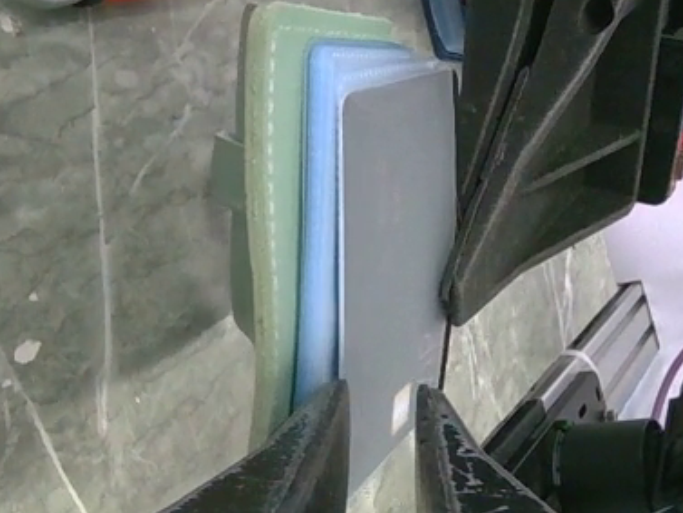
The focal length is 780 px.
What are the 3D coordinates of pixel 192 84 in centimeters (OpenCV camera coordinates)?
(-5.3, -6.2, 29.4)

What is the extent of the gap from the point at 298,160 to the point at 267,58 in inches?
0.68

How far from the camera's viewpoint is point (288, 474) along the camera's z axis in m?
0.098

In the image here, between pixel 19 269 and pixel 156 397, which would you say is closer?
pixel 19 269

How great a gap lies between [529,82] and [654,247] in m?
0.540

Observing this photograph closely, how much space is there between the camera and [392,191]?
15.7 centimetres

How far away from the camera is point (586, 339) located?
56.3 centimetres

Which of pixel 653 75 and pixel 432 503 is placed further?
pixel 653 75

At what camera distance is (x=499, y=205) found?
0.615ft

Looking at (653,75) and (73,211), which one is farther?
(73,211)

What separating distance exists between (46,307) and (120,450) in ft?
0.155

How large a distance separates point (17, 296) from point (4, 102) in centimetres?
5.6

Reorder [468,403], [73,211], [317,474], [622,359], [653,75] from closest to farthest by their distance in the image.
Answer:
[317,474]
[653,75]
[73,211]
[468,403]
[622,359]

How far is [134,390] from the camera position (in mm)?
245

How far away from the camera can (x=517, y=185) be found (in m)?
0.190

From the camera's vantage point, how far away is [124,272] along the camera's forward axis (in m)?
0.251

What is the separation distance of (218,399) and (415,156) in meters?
0.138

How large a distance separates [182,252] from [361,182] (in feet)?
0.462

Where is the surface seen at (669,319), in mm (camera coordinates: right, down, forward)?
(301, 58, 689)

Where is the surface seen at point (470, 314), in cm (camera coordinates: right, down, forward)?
(3.2, 1.4, 19.1)

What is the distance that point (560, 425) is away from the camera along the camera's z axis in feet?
1.497

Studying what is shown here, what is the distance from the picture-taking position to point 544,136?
190mm

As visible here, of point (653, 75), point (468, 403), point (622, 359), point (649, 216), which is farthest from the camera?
point (649, 216)
